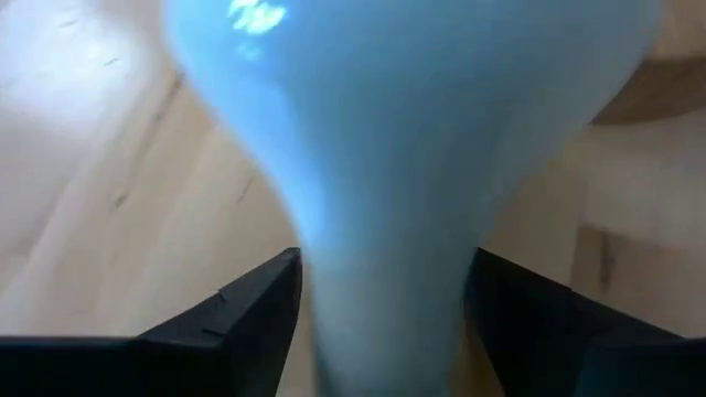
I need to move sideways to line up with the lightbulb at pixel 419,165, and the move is 1.1 centimetres to the right.
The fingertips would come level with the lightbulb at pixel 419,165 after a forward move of 1.8 centimetres.
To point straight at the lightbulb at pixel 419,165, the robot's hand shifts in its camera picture up.
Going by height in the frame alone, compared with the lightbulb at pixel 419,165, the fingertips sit lower.
